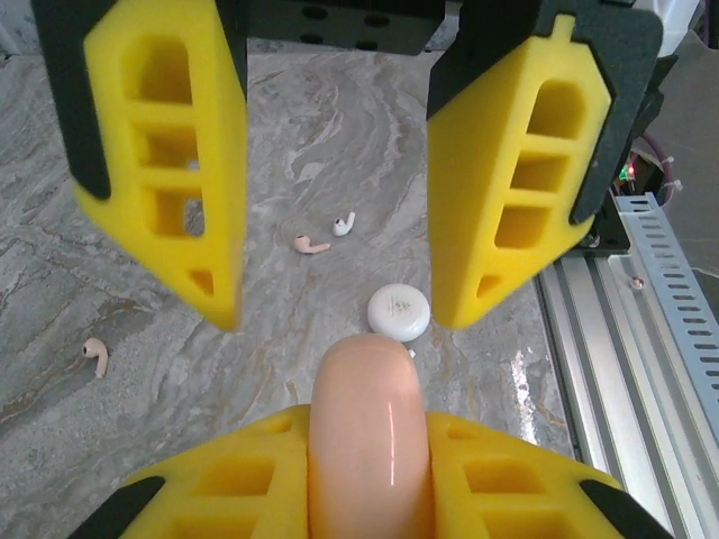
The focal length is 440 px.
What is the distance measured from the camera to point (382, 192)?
17.14 inches

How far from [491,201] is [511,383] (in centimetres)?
28.3

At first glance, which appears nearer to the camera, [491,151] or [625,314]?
[491,151]

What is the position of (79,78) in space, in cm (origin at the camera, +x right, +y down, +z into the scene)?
(-4.5, -3.1, 7.0)

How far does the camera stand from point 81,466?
30.0 cm

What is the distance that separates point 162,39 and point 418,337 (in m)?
0.304

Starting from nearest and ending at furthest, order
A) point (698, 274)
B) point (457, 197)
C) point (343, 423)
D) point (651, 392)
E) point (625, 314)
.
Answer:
point (343, 423)
point (457, 197)
point (651, 392)
point (625, 314)
point (698, 274)

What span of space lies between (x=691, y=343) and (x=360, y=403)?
37.9 centimetres

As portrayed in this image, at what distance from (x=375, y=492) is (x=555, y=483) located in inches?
0.95

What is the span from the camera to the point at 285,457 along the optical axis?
2.60 inches

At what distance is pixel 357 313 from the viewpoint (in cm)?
36.2

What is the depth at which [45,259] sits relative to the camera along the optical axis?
0.398 metres

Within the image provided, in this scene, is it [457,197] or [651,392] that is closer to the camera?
[457,197]

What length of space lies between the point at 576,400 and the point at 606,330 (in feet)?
0.219

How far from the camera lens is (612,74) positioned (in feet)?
0.232

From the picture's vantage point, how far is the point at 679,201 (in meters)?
0.427

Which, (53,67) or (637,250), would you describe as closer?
(53,67)

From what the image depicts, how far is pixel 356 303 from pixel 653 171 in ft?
1.092

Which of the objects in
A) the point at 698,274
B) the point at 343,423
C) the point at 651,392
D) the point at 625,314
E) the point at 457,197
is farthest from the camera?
the point at 698,274

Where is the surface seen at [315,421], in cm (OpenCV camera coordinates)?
(-0.7, 2.4, 6.8)

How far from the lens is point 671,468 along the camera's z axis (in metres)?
0.291

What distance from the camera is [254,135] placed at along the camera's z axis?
48.8cm

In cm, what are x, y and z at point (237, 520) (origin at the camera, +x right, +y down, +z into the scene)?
(-1.5, 3.1, 5.3)
